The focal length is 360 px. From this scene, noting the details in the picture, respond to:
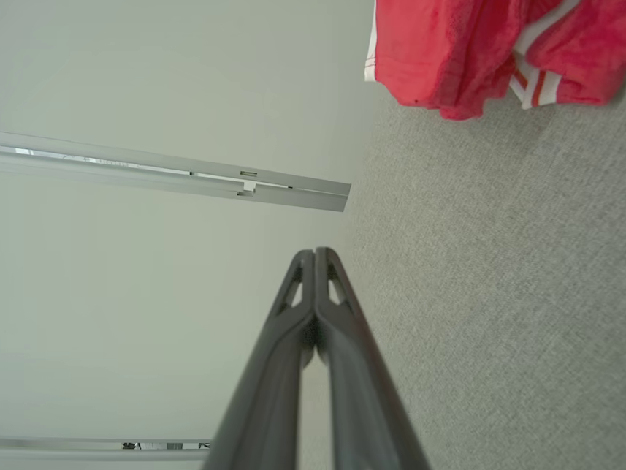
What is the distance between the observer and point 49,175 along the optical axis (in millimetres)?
722

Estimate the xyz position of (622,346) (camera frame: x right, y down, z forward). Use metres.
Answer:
(0.112, 0.040, 0.130)

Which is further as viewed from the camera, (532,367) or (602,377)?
(532,367)

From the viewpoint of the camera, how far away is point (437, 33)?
0.148 meters

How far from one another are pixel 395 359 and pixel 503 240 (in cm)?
13.1

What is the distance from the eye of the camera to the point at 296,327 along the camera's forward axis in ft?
0.248

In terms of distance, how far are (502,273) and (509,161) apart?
2.25 inches

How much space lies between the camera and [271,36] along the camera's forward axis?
2.066 ft

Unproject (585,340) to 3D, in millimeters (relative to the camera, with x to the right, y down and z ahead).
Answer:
(107, 41, 143)

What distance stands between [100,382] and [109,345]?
0.590ft

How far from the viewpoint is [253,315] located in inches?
39.22

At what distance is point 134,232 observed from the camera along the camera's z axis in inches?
32.19

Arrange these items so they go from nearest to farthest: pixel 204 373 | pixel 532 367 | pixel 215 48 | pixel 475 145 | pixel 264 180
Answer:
pixel 532 367 < pixel 475 145 < pixel 215 48 < pixel 264 180 < pixel 204 373

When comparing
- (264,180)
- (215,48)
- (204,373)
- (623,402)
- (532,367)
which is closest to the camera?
(623,402)

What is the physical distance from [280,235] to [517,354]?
718mm

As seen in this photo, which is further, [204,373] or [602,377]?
[204,373]

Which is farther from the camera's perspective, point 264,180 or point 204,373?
point 204,373

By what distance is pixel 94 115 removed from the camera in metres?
0.669

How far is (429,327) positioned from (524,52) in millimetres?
163

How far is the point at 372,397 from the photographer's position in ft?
0.199

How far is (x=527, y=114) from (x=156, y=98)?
0.663 m

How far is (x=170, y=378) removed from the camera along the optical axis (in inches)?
43.48

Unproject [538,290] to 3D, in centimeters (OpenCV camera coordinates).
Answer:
(10.2, 2.5, 16.4)
